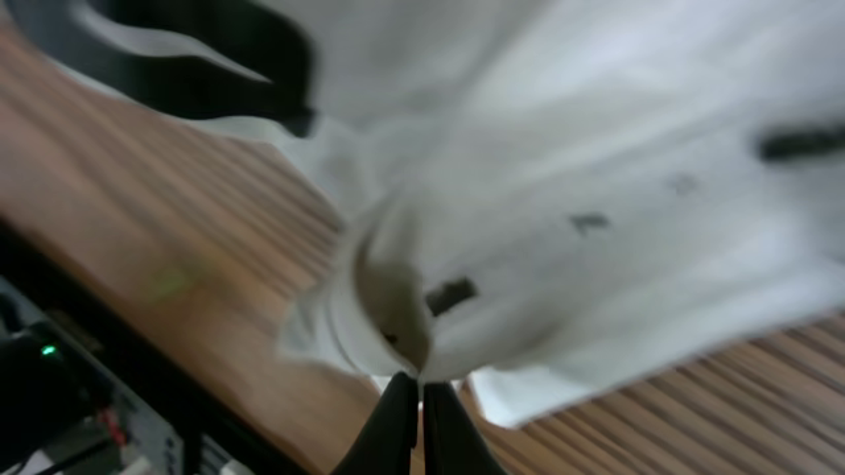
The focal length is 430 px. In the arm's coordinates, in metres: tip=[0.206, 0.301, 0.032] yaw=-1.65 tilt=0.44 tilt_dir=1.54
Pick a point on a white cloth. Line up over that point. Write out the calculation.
White cloth: pixel (526, 153)
Going straight down, the gripper lands at: (473, 305)
Offset right in the picture ≈ 0.009 m
Offset up in the picture ≈ 0.044 m
Picture right, in the arm's axes = (cos(yaw), sin(yaw)) = (cos(-1.65), sin(-1.65)) = (-0.079, -0.997)
Picture up, in the arm's axes = (-sin(yaw), cos(yaw)) = (0.997, -0.079)
Move = offset right · picture right + offset up · picture up = 0.009 · (-0.079, -0.997) + 0.044 · (0.997, -0.079) = (0.043, -0.012) m
New position = tip + move = (0.206, 0.301) + (0.043, -0.012) = (0.249, 0.289) m
Length of the move = √(0.043² + (-0.012)²) = 0.045 m
Lined up before moving (within 0.02 m)? 0.045 ≥ 0.02, so no
